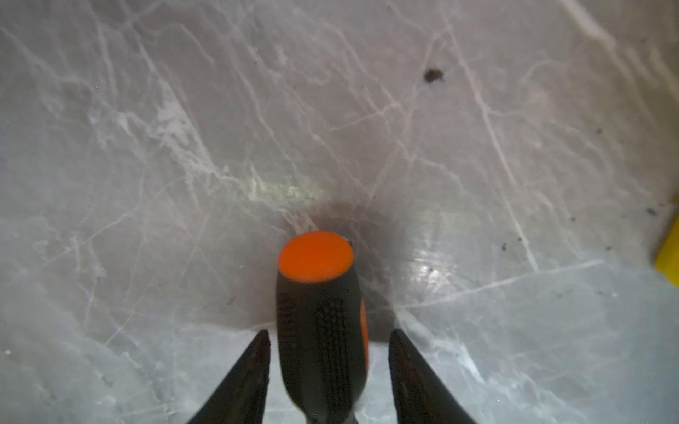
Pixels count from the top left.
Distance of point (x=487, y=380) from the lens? 10.3 centimetres from the camera.
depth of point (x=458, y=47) Point (x=458, y=47) sits about 6.9 centimetres away.
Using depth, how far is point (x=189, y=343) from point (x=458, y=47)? Roughly 15.0 centimetres.
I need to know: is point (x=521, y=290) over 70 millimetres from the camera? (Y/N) Y
